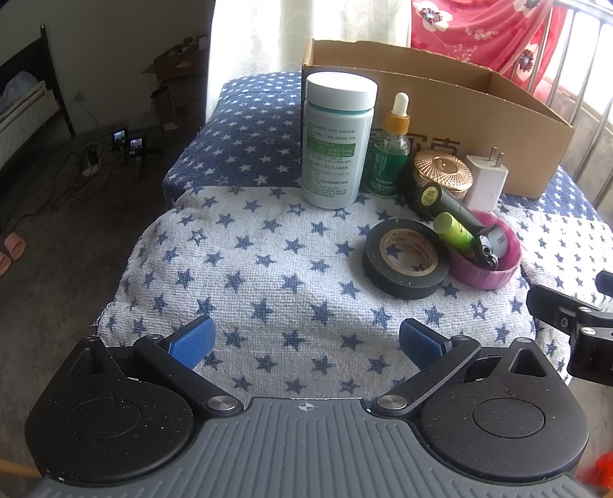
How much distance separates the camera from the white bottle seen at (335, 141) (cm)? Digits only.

18.8

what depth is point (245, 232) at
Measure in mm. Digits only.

219

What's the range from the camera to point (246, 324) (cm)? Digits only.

17.4

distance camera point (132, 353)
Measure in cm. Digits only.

8.1

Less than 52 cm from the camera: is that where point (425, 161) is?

yes

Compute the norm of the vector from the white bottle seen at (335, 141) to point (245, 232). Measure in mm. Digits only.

96

